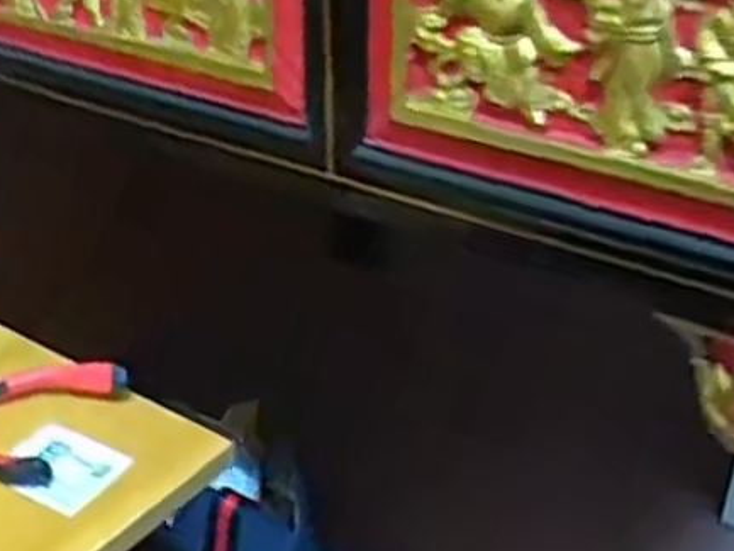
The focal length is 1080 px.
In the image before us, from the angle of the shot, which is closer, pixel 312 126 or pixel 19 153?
pixel 312 126

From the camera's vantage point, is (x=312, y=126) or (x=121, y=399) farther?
(x=121, y=399)

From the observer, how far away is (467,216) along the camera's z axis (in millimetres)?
470

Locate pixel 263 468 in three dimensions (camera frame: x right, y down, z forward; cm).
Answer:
(-10.4, 19.4, 107.5)

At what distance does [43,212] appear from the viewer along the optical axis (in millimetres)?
983

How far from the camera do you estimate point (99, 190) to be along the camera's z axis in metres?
0.929

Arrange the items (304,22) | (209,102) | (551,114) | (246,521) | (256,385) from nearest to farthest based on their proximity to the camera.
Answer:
(551,114) → (304,22) → (209,102) → (246,521) → (256,385)

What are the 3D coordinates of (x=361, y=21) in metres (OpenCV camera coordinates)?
(-0.003, -0.107, 0.457)

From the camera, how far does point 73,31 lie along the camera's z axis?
22.46 inches

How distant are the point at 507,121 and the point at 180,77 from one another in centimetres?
18.3

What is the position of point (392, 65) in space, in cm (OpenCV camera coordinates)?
(1.0, -8.9, 46.2)

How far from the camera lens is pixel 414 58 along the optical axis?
45.5 centimetres

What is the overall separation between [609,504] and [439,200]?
0.642 meters

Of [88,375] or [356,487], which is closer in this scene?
[88,375]

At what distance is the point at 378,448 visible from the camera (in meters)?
1.031

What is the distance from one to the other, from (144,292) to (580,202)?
629 millimetres

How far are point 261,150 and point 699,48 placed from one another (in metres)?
0.218

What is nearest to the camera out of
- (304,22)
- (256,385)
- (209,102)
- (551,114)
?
(551,114)

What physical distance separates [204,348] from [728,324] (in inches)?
25.26

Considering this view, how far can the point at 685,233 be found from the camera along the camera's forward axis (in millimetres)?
422

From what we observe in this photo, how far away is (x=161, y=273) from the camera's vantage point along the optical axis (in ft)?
3.190

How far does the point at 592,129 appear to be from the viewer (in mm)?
429

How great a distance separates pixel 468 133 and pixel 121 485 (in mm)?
253
